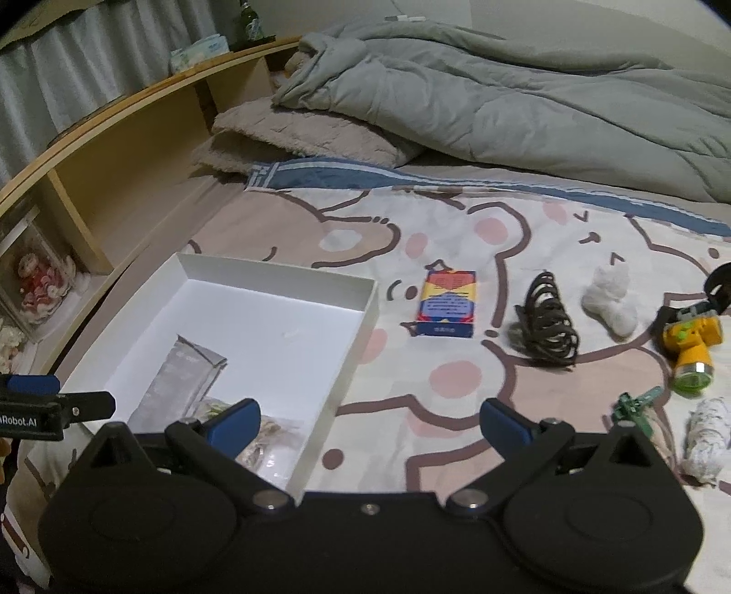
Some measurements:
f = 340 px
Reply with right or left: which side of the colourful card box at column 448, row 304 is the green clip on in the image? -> right
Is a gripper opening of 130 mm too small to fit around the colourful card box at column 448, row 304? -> no
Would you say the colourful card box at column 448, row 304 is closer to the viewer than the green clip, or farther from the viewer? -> farther
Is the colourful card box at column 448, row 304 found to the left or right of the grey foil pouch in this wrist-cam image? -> right
